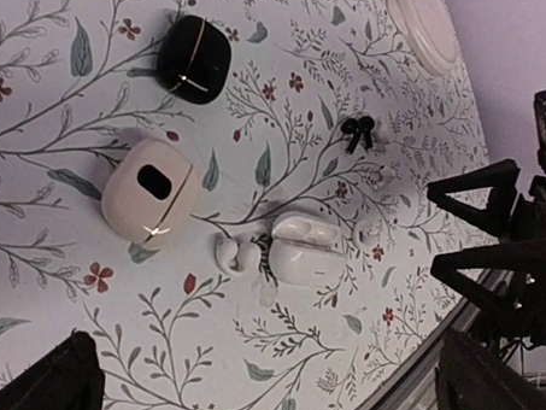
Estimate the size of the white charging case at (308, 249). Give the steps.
True size ≈ 4.6 cm
Endpoints: (303, 284), (313, 217)
Size in the image = √((313 − 303)² + (284 − 217)²) = 68 px
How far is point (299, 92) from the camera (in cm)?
32.6
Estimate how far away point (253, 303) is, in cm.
24.7
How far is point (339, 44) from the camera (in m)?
0.389
